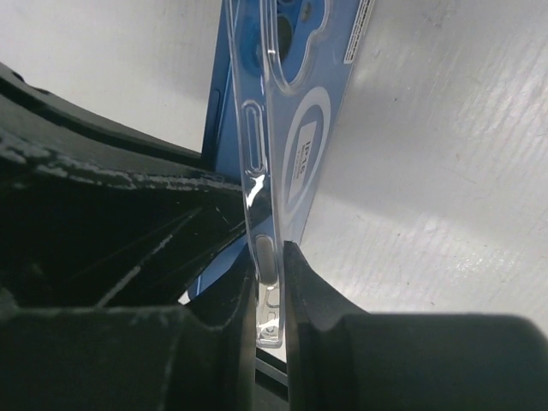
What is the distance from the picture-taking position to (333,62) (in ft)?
0.445

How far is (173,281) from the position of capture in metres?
0.111

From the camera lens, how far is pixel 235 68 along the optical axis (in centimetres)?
10.4

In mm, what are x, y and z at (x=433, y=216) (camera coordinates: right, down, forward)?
(76, 3, 158)

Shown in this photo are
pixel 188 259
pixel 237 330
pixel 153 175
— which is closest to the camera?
pixel 237 330

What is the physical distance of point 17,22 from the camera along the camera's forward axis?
0.220m

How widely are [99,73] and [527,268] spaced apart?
0.258 metres

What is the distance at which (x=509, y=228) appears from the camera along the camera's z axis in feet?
0.480

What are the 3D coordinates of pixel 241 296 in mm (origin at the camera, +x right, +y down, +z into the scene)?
(-9, 22, 86)

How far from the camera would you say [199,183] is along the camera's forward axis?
10.7cm

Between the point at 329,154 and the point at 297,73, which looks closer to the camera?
the point at 297,73

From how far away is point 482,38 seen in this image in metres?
0.124

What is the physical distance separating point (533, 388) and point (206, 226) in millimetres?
99

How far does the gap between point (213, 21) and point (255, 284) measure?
0.434 ft

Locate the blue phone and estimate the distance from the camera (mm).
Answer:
(218, 120), 115 mm

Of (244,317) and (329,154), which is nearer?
(244,317)

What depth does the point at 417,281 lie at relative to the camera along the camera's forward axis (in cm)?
17.5

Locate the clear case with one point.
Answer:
[287, 128]
